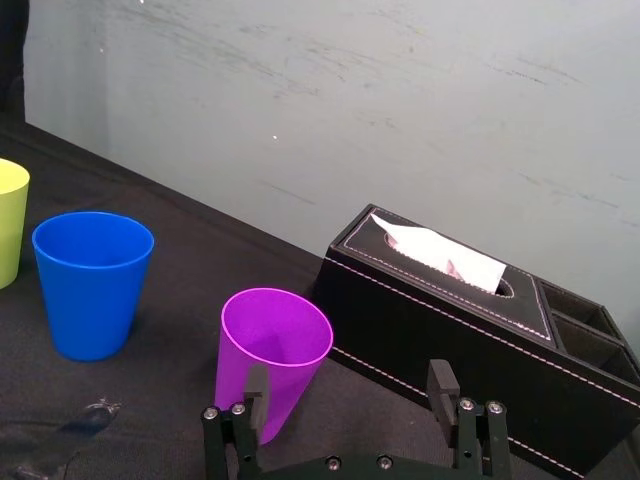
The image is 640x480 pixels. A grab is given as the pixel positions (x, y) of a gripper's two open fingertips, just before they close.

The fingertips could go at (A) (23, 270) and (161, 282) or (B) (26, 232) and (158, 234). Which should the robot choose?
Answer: A

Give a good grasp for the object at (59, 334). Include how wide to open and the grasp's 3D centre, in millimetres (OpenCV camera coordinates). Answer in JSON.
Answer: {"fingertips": [[11, 276], [166, 277]], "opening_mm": 84, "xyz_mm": [-143, 19, 246]}

